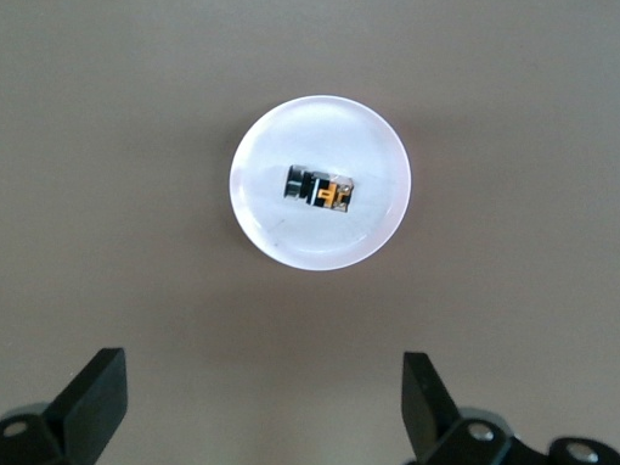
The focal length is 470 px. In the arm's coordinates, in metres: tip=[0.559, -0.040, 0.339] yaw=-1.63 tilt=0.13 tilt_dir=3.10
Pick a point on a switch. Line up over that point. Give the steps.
Switch: at (319, 190)
Going straight down, the gripper lands at: (284, 170)
Offset right in the image ≈ 0.035 m
Offset up in the image ≈ -0.015 m
Image right, in the arm's axes = (cos(yaw), sin(yaw)) = (cos(-1.63), sin(-1.63)) = (-0.059, -0.998)
Image up, in the arm's axes = (-sin(yaw), cos(yaw)) = (0.998, -0.059)
Move = offset right * image right + offset up * image up = 0.035 * (-0.059, -0.998) + (-0.015) * (0.998, -0.059) = (-0.017, -0.034) m
Goal = tip + move = (0.559, -0.040) + (-0.017, -0.034) = (0.542, -0.074) m
Length of the move = sqrt((-0.017)^2 + (-0.034)^2) = 0.038 m
Already lined up (within 0.02 m)? 0.038 >= 0.02, so no
